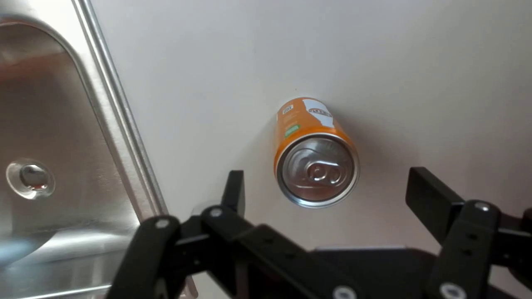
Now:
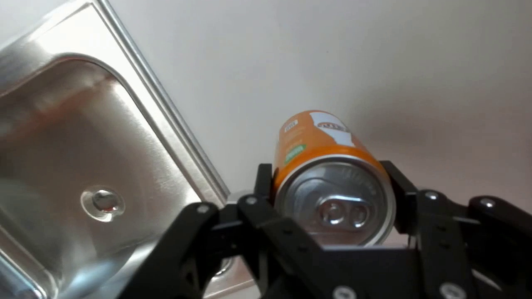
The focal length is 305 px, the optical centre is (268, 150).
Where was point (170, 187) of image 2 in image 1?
[108, 179]
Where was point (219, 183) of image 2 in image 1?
[155, 190]
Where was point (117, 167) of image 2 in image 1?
[52, 147]
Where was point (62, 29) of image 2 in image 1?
out of view
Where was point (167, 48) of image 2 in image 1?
[132, 41]
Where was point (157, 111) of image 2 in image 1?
[107, 101]
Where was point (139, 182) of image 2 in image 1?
[72, 169]
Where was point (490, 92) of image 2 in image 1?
[438, 167]
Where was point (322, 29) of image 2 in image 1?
[292, 65]
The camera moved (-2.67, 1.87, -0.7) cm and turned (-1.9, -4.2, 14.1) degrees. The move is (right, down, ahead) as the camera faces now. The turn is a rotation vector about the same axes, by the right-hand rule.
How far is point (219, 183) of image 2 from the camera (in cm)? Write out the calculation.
In image 1: (155, 190)
Lens distortion: small
With the camera's turn undone = (155, 190) rotated by (1.9, 4.2, -14.1) degrees = (192, 202)
Disparity in x = 192 - 219 = -27 px
Pixels from centre = 192 - 268 = -76 px
Depth = (focal length * move right - pixels from centre * move ahead) / disparity = (305 * (-2.67) - (-76) * (-0.7)) / (-27) = (-814.35 - 53.2) / (-27) = -867.55 / (-27) = 32.1 cm
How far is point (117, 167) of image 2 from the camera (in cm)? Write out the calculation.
In image 1: (52, 147)
Lens distortion: small
With the camera's turn undone = (52, 147) rotated by (1.9, 4.2, -14.1) degrees = (88, 185)
Disparity in x = 88 - 117 = -29 px
Pixels from centre = 88 - 268 = -180 px
Depth = (focal length * move right - pixels from centre * move ahead) / disparity = (305 * (-2.67) - (-180) * (-0.7)) / (-29) = (-814.35 - 126) / (-29) = -940.35 / (-29) = 32.4 cm
